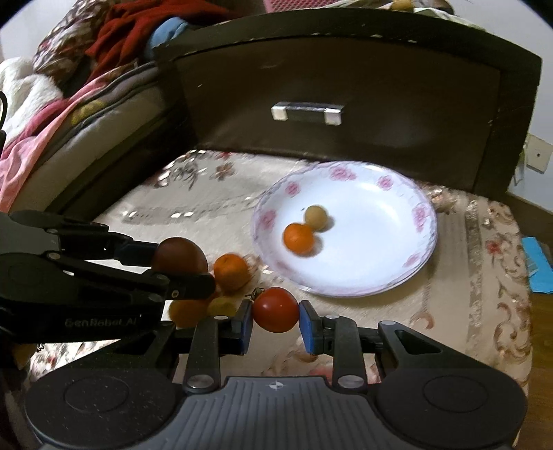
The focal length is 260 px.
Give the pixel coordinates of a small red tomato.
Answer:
(275, 309)

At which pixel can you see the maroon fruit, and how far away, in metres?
(179, 255), 0.166 metres

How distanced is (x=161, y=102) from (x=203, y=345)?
1.600 ft

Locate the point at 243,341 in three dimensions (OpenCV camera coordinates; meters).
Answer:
(-0.014, 0.039, 0.096)

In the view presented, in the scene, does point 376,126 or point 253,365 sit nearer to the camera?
point 253,365

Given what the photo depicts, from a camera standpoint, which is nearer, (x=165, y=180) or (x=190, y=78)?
(x=190, y=78)

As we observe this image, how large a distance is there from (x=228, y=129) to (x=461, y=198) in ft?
1.168

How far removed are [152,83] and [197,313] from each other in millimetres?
423

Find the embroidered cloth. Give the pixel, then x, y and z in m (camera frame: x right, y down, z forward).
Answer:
(483, 276), at (0.205, 0.033, 0.193)

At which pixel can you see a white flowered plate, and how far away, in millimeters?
[380, 193], 276 millimeters

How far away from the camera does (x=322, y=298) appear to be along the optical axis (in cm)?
22.1

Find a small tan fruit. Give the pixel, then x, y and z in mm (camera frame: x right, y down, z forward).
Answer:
(315, 216), at (37, -27, 254)

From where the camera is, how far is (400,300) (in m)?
0.203

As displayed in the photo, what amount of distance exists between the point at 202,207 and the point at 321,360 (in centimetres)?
24.8

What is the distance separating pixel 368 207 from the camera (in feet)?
0.895

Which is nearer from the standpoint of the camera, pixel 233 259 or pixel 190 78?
pixel 233 259

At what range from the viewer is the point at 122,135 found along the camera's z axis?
0.355 m

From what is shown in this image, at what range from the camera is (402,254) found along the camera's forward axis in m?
0.218

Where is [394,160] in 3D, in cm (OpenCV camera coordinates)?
(14.7, -10.6, 28.9)

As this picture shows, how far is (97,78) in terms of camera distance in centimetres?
29.9

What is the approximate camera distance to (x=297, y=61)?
0.824ft

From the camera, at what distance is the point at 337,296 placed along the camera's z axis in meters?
0.183
